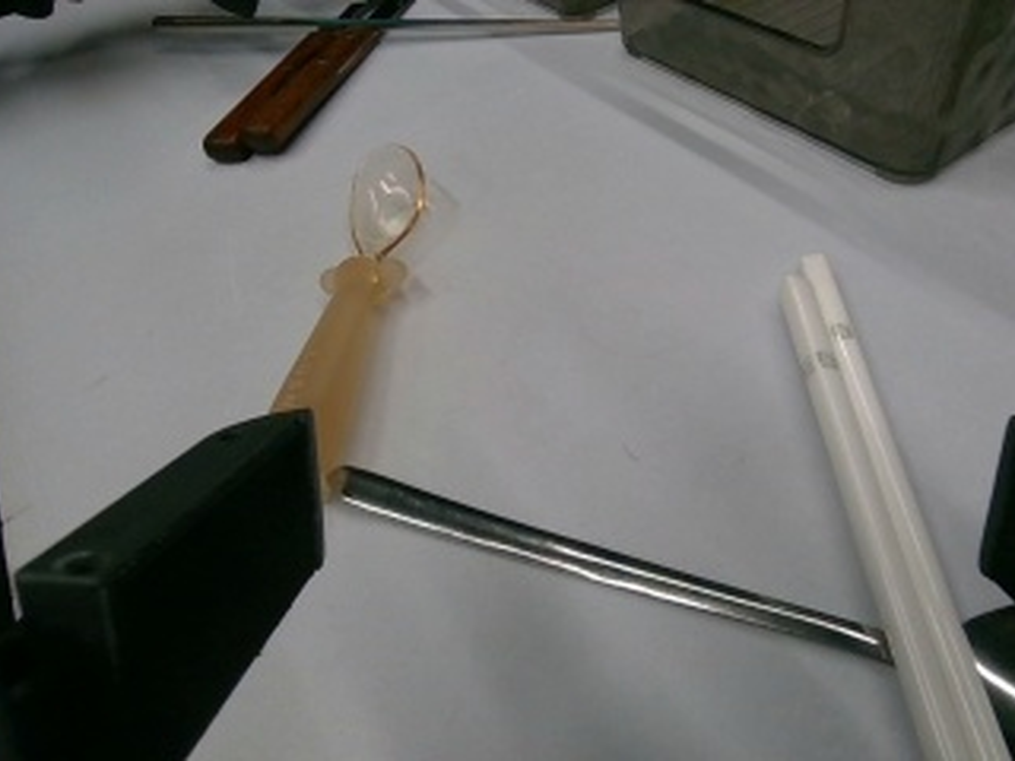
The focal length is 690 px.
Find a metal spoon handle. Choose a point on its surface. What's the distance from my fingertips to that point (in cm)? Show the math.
Where the fingertips would meet: at (634, 421), depth ≈ 11.2 cm
Metal spoon handle: at (372, 493), depth ≈ 16.4 cm
Forward = object depth − fingertip depth = 16.4 − 11.2 = 5.2 cm
Right of the fingertips ≈ -5.8 cm
Down from the fingertips ≈ 2.0 cm
Straight-line distance = √(forward² + right² + down²) = √(5.2² + (-5.8)² + 2.0²) = 8.0 cm
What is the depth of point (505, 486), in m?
0.16
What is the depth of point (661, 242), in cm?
21.1
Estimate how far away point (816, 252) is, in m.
0.20
